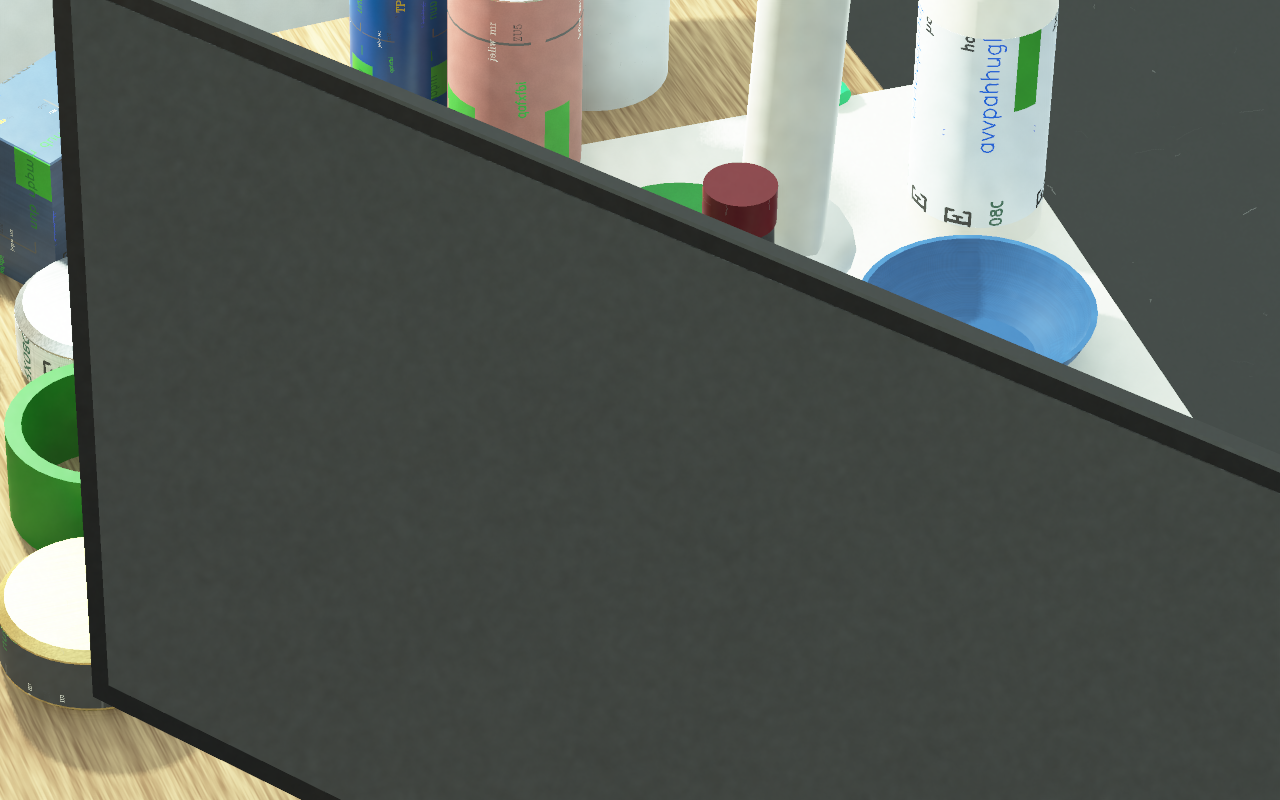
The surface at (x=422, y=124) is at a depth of 1.82 meters.
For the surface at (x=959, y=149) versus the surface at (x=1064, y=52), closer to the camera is the surface at (x=959, y=149).
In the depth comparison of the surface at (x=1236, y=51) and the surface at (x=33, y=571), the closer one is the surface at (x=33, y=571).
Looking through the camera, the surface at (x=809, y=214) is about 2.37 meters away.
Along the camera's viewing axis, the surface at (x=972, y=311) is 2.53 meters out.
